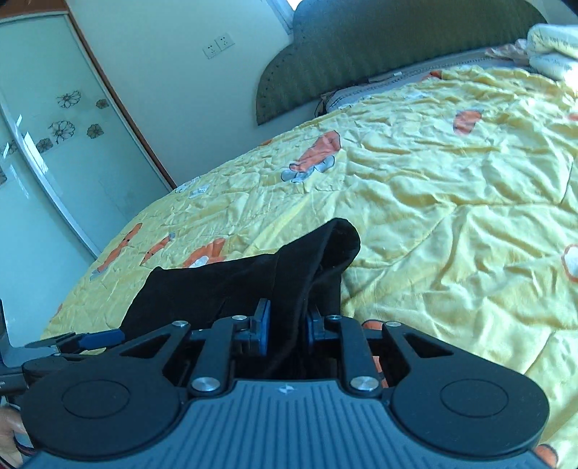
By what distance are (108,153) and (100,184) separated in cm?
22.4

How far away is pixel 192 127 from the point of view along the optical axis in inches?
58.52

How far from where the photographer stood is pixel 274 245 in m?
0.292

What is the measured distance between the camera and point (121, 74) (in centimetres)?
126.0

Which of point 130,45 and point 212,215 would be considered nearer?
point 212,215

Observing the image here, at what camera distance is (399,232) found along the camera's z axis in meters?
0.212

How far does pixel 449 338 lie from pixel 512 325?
0.128 feet

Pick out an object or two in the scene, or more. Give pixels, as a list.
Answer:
- pants (300, 267)
- glass wardrobe door (54, 162)

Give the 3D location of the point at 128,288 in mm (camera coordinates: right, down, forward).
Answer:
(-280, 80, 415)

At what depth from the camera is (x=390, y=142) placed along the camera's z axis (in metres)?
0.355

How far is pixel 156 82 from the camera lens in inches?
51.47

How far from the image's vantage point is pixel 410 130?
0.359 metres

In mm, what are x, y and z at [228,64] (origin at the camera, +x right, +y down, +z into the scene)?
(-325, -989, 1238)

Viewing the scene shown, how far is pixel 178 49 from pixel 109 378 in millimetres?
1720

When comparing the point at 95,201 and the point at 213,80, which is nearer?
the point at 95,201

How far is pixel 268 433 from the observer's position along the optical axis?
43 mm

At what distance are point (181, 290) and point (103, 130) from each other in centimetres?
156.3

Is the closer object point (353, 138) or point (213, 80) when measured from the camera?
point (353, 138)
